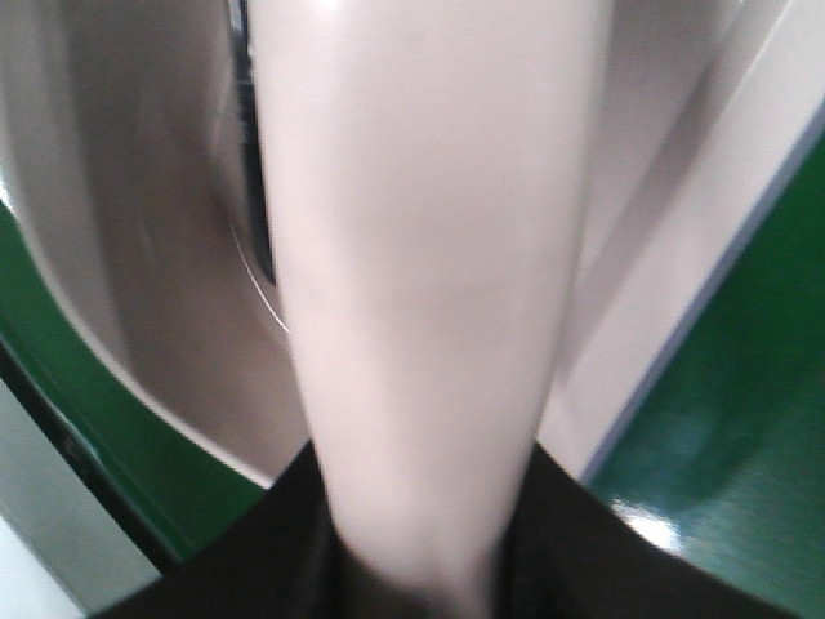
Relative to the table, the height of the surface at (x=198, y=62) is 0.024 metres.
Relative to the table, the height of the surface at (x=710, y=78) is 0.000 metres.
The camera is 0.183 metres above the table.
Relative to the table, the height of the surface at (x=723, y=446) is 0.000 metres.
